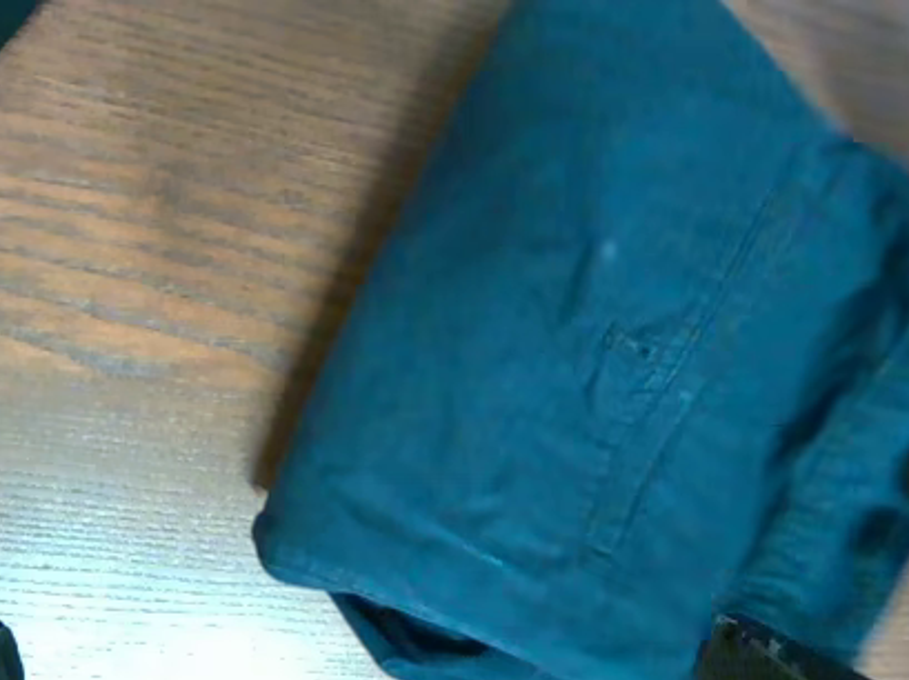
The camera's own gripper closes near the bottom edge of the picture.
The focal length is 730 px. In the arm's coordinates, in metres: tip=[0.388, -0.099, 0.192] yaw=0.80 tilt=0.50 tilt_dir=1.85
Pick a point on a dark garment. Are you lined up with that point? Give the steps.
Dark garment: pixel (690, 314)
Going straight down, the gripper lands at: (226, 469)
Gap right in the image ~ 0.173 m
Gap up in the image ~ 0.063 m
Image right, in the arm's axes = (cos(yaw), sin(yaw)) = (cos(0.80), sin(0.80)) = (0.697, 0.717)
Image up, in the arm's axes = (-sin(yaw), cos(yaw)) = (-0.717, 0.697)
Move = gap right * image right + gap up * image up = 0.173 * (0.697, 0.717) + 0.063 * (-0.717, 0.697) = (0.075, 0.168) m
New position = tip + move = (0.388, -0.099) + (0.075, 0.168) = (0.463, 0.069) m
Distance to move = sqrt(0.075**2 + 0.168**2) = 0.184 m
Lined up (within 0.02 m)? 0.184 >= 0.02, so no
